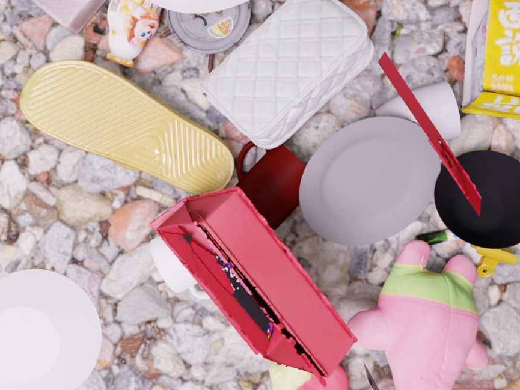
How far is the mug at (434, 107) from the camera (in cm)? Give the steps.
Edge pixels: (375, 112), (459, 112)
Physical size ~ 10.5 cm
Size in pixels = 459 - 375 = 84 px
Focal length ~ 550 px
Distance from the camera = focal length * physical size / size in pixels = 550 * 10.5 / 84 = 68.8 cm
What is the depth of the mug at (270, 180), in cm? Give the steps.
Edge pixels: (274, 148), (274, 229)
Physical size ~ 10.0 cm
Size in pixels = 229 - 148 = 81 px
Distance from the camera = focal length * physical size / size in pixels = 550 * 10.0 / 81 = 67.9 cm
